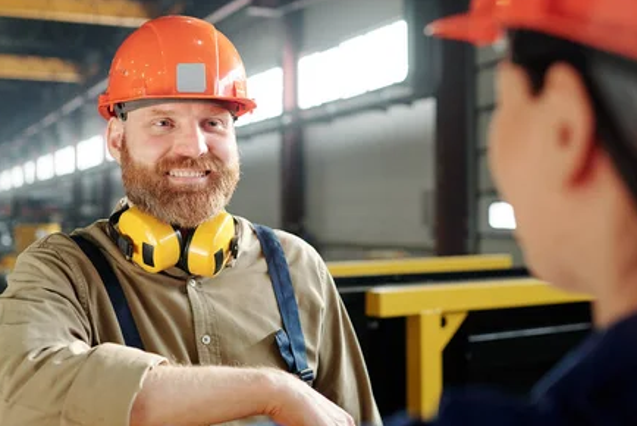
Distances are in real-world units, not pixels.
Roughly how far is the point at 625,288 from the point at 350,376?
146 cm

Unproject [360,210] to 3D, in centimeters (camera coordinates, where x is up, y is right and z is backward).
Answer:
(3, 52, -855)

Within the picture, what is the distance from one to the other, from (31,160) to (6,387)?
91.6 feet

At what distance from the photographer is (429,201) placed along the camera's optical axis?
7188 millimetres

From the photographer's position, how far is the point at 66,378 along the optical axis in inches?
52.4

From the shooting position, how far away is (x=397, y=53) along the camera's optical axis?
7.20m

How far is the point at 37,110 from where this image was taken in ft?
74.1

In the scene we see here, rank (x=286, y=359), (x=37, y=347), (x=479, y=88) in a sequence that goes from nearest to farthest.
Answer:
(x=37, y=347)
(x=286, y=359)
(x=479, y=88)

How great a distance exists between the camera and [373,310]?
86.1 inches

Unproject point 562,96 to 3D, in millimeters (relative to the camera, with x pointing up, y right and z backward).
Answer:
(109, 227, -640)

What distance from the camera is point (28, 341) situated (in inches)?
56.8

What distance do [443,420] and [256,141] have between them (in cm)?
1060

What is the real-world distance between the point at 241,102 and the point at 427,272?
1497 millimetres

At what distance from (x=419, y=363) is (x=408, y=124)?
18.2ft

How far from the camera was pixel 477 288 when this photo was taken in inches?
92.3

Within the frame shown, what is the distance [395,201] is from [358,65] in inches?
65.7

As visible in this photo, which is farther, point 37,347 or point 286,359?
point 286,359

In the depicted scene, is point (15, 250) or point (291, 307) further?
point (15, 250)

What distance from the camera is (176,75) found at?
1.97 m

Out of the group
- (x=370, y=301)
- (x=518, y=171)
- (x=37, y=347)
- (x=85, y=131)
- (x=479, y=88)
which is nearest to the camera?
(x=518, y=171)

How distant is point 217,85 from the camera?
203 centimetres

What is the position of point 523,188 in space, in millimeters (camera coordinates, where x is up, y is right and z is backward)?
(24, 204, -690)

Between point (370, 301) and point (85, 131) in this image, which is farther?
point (85, 131)
